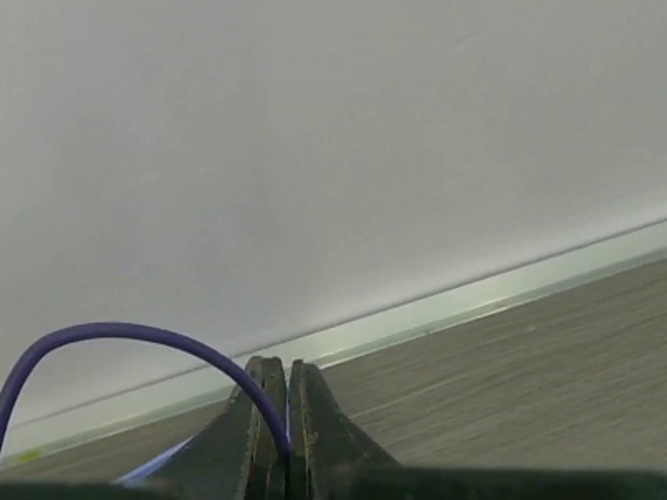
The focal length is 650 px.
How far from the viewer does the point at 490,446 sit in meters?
0.419

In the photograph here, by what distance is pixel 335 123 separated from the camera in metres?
0.335

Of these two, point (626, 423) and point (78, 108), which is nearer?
point (78, 108)

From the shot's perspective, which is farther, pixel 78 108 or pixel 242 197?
pixel 242 197

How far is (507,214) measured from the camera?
0.450 metres

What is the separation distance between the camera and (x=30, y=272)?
35.3 cm

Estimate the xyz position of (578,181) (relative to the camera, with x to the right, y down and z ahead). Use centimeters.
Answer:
(16.3, -4.5, 44.4)

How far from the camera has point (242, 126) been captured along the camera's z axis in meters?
0.318

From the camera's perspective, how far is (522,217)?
46.0cm

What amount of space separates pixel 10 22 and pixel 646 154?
38.5cm

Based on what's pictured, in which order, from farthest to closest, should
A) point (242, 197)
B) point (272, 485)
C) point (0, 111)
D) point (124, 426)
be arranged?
point (124, 426) → point (242, 197) → point (0, 111) → point (272, 485)

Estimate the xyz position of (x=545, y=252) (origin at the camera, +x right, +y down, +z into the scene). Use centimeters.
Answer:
(16.1, 0.3, 50.5)

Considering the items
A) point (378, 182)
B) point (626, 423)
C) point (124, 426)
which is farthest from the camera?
point (124, 426)

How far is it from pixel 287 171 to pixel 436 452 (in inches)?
8.20

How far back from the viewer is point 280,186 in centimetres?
36.0

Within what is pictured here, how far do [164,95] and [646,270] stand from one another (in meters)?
0.363

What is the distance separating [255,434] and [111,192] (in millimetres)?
258

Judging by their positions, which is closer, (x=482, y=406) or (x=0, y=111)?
(x=0, y=111)

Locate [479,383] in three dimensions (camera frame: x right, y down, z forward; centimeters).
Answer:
(9.9, 9.1, 44.4)

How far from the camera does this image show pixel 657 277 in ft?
1.553

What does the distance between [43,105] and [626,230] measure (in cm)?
42.0

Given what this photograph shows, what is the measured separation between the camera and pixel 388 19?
29.5cm

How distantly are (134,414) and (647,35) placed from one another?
406 millimetres
